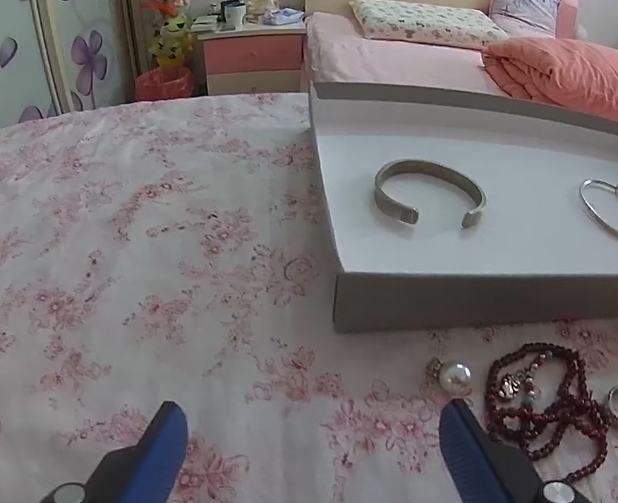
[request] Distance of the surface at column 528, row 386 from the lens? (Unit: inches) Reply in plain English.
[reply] Roughly 6.2 inches.
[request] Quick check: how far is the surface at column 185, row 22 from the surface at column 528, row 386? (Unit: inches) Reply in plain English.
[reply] Estimated: 81.6 inches.
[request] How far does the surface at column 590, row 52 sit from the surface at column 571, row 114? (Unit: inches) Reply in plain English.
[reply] Roughly 42.9 inches in a straight line.
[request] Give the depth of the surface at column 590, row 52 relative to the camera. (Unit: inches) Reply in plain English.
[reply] It's 41.0 inches away.
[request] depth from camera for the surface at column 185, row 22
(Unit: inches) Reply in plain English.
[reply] 69.4 inches from the camera.
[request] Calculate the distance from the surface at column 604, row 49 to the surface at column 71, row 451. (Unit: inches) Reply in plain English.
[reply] Somewhere around 63.6 inches.
